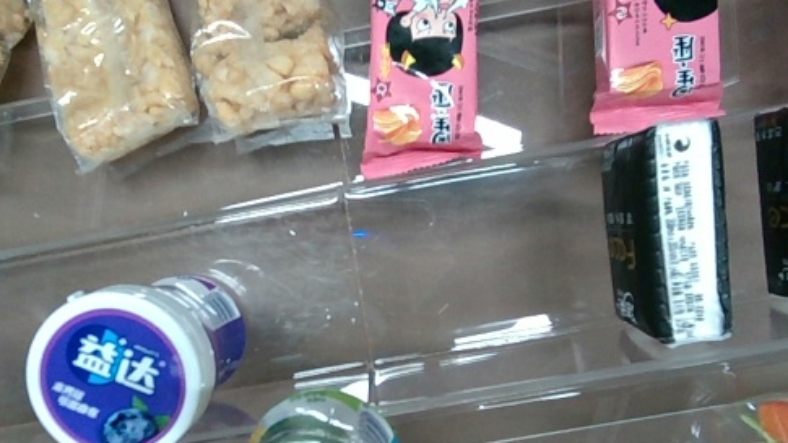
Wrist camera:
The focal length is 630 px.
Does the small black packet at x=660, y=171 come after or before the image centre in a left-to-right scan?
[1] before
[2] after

2

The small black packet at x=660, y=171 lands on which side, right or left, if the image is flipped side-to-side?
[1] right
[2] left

2

